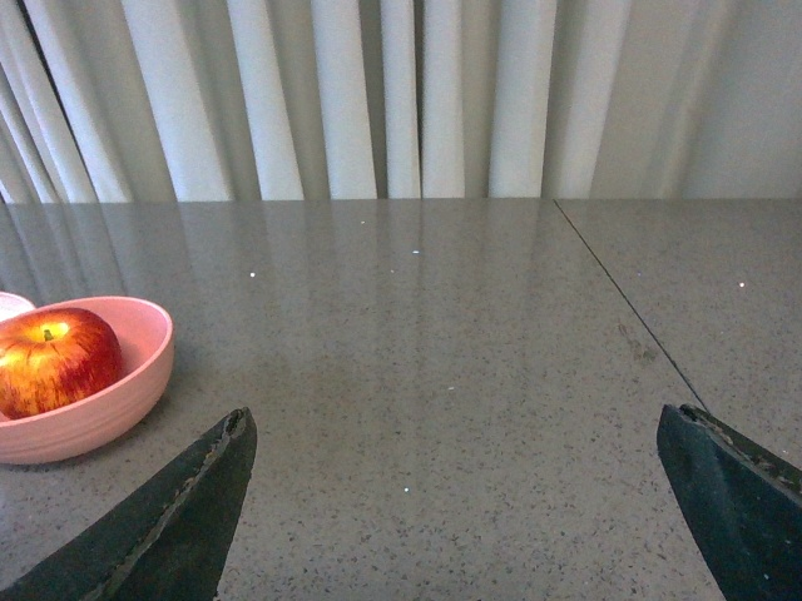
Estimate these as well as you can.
In the left-right direction, the bowl at pixel column 119, row 406 is displaced from the claw by 16.6 centimetres left.
Measured left/right from the fingertips, the apple at pixel column 54, row 361 sits 20.7 centimetres left.
The approach depth from the fingertips to the bowl at pixel column 119, row 406 is about 13.5 centimetres.
The apple at pixel column 54, row 361 lies ahead of the gripper tips, along the gripper axis, by 15.2 centimetres.
